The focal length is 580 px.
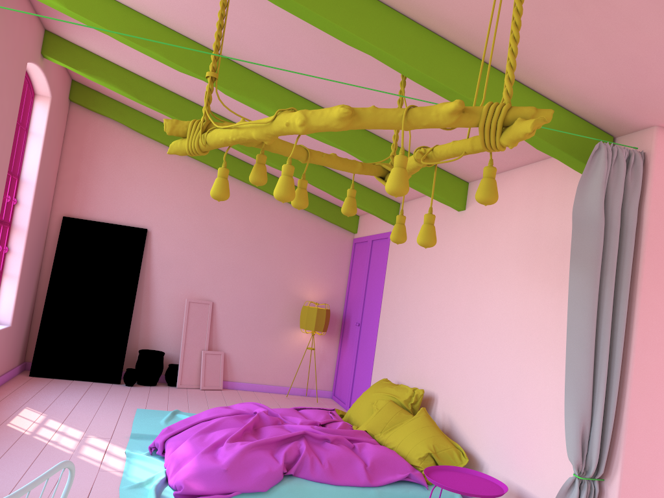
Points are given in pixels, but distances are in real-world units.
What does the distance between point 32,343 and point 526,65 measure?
7.42 m

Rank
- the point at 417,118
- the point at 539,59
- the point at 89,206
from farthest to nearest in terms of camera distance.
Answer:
1. the point at 89,206
2. the point at 539,59
3. the point at 417,118

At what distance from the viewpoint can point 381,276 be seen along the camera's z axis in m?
7.83

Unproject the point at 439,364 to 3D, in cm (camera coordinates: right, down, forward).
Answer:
(108, 109, 578)

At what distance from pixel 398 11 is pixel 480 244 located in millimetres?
2532

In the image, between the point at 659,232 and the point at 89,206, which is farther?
the point at 89,206

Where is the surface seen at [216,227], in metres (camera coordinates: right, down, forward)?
(-1.75, -0.43, 8.74)

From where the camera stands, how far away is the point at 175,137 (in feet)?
27.8

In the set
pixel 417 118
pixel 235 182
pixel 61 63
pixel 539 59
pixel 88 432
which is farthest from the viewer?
pixel 235 182

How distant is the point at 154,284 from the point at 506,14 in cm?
668

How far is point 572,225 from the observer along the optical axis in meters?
3.53

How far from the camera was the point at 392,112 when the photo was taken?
245 centimetres

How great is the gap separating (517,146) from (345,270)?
196 inches

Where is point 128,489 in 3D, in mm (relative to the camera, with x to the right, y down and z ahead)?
(-1497, 1725, 4235)

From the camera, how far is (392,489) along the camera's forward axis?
4.54 m

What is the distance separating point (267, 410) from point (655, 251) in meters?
3.46

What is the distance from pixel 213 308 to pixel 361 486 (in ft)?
15.7

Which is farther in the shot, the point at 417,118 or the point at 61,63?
the point at 61,63

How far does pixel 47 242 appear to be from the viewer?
26.6 feet

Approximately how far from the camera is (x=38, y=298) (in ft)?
26.4

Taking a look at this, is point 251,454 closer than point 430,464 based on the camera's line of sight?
Yes

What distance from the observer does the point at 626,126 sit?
3.66 metres

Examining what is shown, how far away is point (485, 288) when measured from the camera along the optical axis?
515 centimetres
